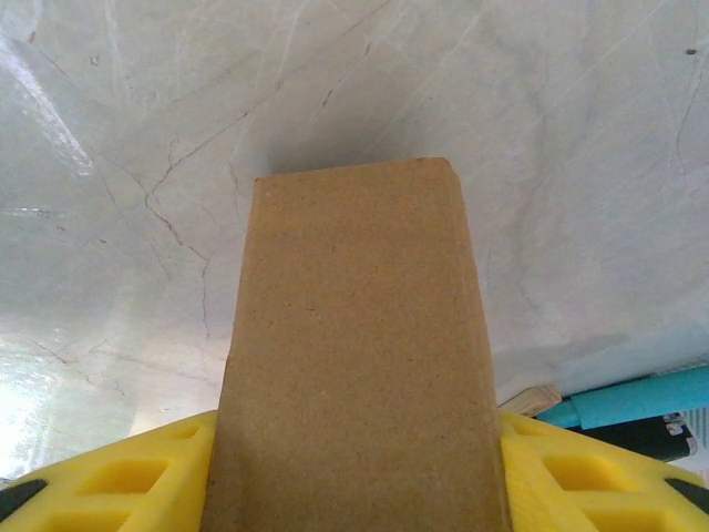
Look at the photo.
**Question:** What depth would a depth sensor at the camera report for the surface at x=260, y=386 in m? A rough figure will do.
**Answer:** 0.08

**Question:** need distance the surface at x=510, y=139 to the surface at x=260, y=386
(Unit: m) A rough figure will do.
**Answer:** 0.10

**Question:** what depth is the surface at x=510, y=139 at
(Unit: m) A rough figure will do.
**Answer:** 0.13

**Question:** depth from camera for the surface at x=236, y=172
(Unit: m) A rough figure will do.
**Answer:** 0.12

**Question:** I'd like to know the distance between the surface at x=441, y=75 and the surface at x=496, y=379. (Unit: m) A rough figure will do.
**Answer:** 0.28

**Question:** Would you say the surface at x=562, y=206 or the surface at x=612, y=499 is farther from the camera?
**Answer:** surface at x=562, y=206

